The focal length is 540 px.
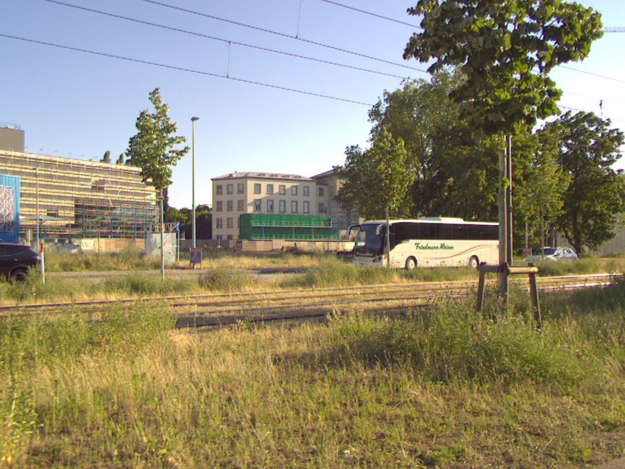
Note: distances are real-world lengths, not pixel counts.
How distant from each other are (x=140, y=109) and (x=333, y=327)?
11.8 meters

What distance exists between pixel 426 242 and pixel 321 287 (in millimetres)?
21825

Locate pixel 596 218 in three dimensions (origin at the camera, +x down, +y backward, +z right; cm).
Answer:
(-169, -6384, 3043)

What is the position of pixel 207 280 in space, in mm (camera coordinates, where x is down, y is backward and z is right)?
(1339, -15850, -3158)

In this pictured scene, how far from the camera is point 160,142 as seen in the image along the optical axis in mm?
16544

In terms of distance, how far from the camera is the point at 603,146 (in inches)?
2530

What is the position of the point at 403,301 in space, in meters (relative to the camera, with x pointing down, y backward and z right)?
(1.44, -12.46, 1.98)

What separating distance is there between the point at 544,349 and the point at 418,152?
6020 cm

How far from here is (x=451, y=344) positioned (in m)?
6.38

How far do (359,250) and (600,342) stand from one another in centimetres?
2796

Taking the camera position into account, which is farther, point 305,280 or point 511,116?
point 305,280

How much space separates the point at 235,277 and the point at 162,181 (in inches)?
151

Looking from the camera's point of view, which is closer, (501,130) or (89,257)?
(501,130)

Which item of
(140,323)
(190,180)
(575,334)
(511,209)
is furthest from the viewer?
(511,209)

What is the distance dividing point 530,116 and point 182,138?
12.3 m

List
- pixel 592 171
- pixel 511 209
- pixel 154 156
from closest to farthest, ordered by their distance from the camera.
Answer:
pixel 154 156
pixel 511 209
pixel 592 171

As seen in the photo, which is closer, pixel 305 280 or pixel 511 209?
pixel 305 280

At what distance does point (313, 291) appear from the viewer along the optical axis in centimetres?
1431

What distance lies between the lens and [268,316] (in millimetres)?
9607

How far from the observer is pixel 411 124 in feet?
240

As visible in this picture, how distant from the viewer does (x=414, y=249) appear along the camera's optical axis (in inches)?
1421

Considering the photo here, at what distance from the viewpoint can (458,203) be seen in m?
51.3

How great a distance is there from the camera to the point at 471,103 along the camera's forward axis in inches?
274
